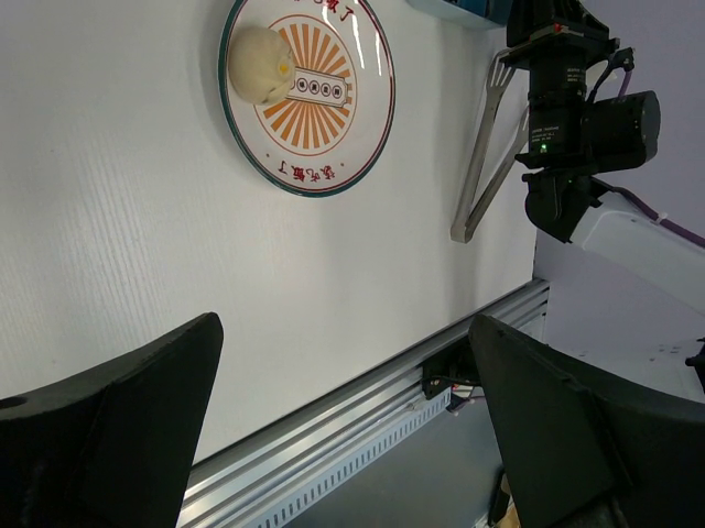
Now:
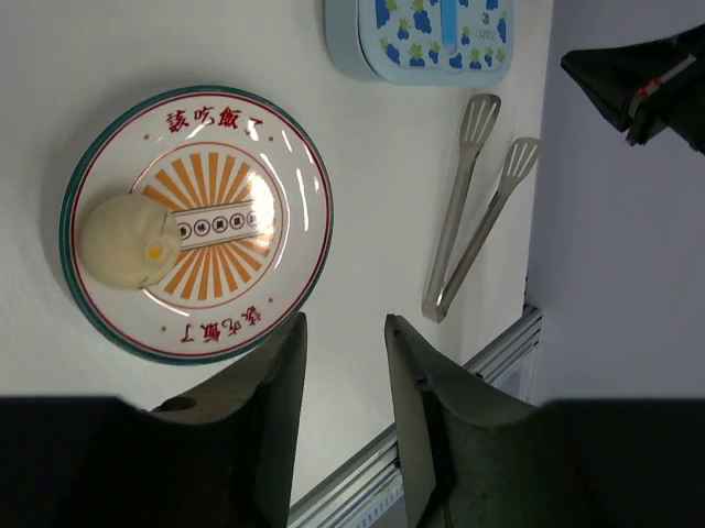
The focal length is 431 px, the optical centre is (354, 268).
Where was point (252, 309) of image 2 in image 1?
[328, 168]
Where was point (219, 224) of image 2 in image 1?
[314, 87]
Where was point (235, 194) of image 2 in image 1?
[326, 66]
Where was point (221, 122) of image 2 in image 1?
[326, 4]
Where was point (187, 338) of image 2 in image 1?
[282, 170]
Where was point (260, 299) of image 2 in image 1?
[334, 162]
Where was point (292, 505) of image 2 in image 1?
[334, 387]
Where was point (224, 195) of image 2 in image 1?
[319, 64]
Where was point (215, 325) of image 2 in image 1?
[301, 169]
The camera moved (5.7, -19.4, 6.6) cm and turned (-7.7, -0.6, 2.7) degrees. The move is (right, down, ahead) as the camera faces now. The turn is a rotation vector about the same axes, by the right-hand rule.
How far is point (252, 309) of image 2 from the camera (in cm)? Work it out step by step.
In image 1: (328, 168)
Lens distortion: small
Corrected for the turn = (328, 168) rotated by (7.7, 0.6, -2.7) degrees = (325, 106)
Disparity in y = 106 − 309 = -203 px
Pixels from centre = 106 − 268 = -162 px
Depth = (focal length × move down − pixels from centre × move ahead) ÷ disparity = (431 × (-19.4) − (-162) × 6.6) ÷ (-203) = (-8361.4 − (-1069.2)) ÷ (-203) = -7292.2 ÷ (-203) = 35.9 cm
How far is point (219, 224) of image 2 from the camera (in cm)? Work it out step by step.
In image 1: (314, 87)
Lens distortion: small
Corrected for the turn = (314, 87) rotated by (7.7, 0.6, -2.7) degrees = (305, 17)
Disparity in y = 17 − 224 = -207 px
Pixels from centre = 17 − 268 = -251 px
Depth = (focal length × move down − pixels from centre × move ahead) ÷ disparity = (431 × (-19.4) − (-251) × 6.6) ÷ (-207) = (-8361.4 − (-1656.6)) ÷ (-207) = -6704.8 ÷ (-207) = 32.4 cm
